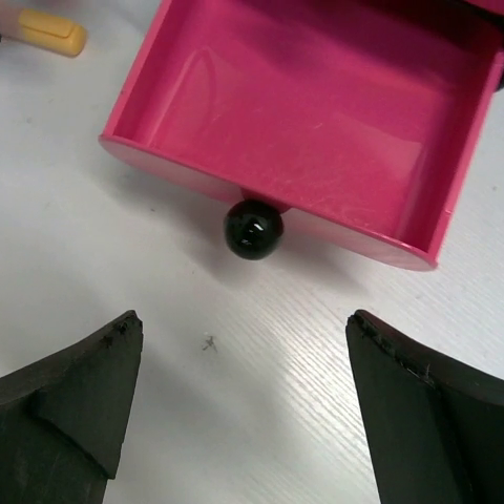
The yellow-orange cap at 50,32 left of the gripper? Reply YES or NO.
YES

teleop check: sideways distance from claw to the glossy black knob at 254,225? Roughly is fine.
right 5 mm

